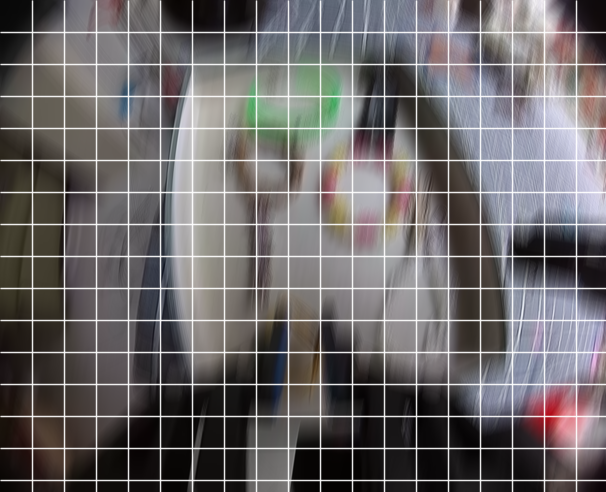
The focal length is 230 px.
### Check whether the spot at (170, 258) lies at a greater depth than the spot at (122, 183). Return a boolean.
false

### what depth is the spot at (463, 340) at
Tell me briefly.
Approximately 14.5 cm.

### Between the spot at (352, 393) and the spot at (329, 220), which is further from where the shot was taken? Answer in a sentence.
The spot at (329, 220), it's more distant.

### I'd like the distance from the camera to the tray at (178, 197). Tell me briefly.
14.0 cm, roughly.

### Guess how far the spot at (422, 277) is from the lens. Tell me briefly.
Approximately 15.1 cm.

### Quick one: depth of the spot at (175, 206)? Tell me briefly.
About 13.4 cm from the camera.

